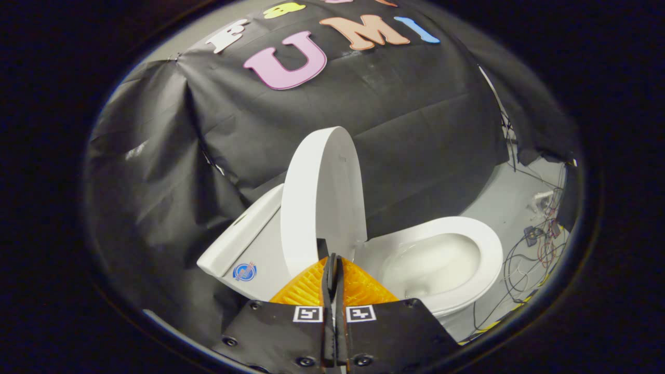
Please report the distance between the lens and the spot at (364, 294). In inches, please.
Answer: roughly 3.4 inches
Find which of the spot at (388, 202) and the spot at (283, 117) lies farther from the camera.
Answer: the spot at (388, 202)
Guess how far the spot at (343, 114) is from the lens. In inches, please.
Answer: roughly 22.3 inches
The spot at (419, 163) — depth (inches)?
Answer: roughly 25.7 inches
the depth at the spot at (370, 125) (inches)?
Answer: roughly 23.1 inches
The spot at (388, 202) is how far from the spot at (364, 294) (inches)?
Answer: roughly 26.1 inches
